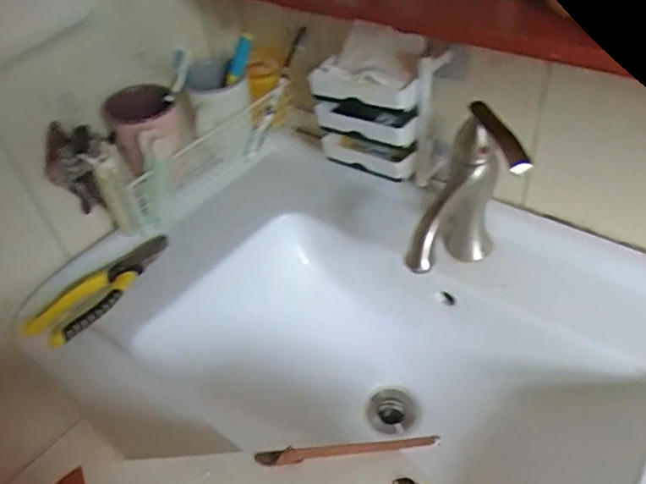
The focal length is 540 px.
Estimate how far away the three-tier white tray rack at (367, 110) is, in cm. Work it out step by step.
Edge pixels: (368, 22), (368, 172)
Real size parallel to the image plane ≈ 16.6 cm
Apparent size = 172 - 22 = 150 px
Distance from the camera = focal length * real size / apparent size = 540 * 16.6 / 150 = 59.8 cm
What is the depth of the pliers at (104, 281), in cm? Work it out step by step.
Edge pixels: (32, 336), (166, 236)
Real size parallel to the image plane ≈ 19.4 cm
Apparent size = sqrt((166 - 32)^2 + (336 - 236)^2) = 167 px
Distance from the camera = focal length * real size / apparent size = 540 * 19.4 / 167 = 62.7 cm
